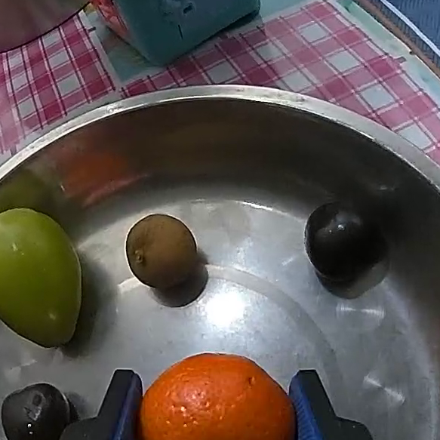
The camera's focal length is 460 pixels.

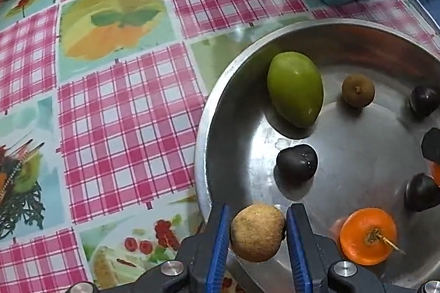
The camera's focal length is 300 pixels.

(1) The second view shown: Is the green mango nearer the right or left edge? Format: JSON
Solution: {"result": "right"}
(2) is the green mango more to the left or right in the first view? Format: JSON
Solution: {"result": "left"}
